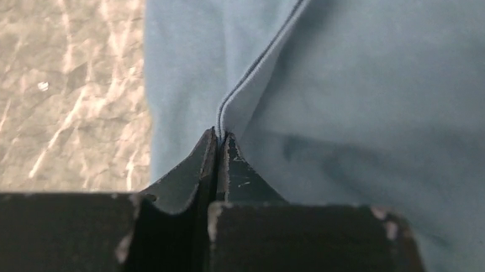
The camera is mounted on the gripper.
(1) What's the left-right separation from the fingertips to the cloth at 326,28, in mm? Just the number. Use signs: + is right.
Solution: 49
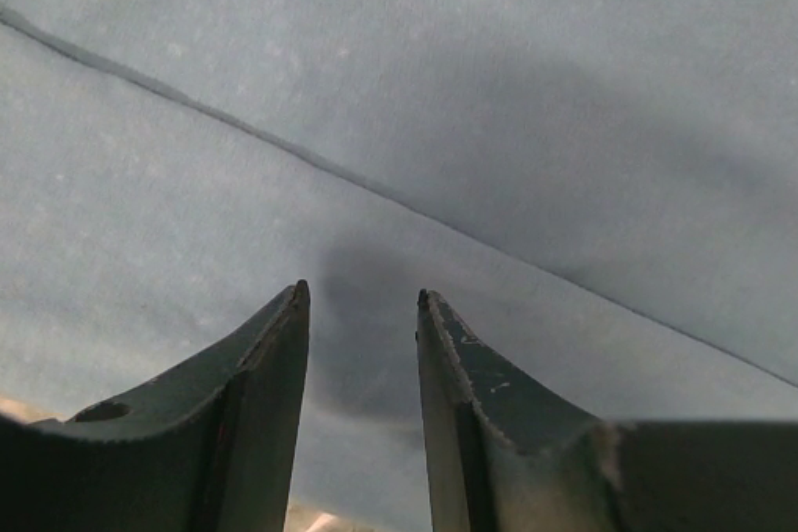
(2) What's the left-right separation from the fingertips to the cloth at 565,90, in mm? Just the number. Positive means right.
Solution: 52
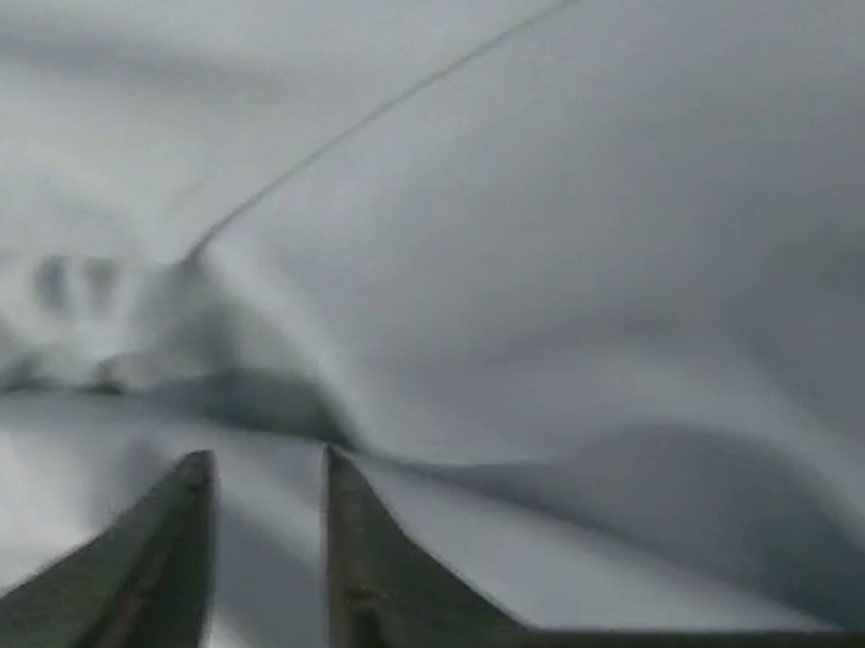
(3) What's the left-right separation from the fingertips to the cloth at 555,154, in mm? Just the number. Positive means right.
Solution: 51
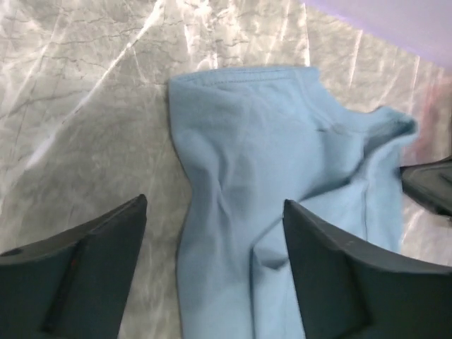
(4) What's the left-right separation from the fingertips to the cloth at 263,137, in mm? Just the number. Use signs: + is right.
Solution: 34
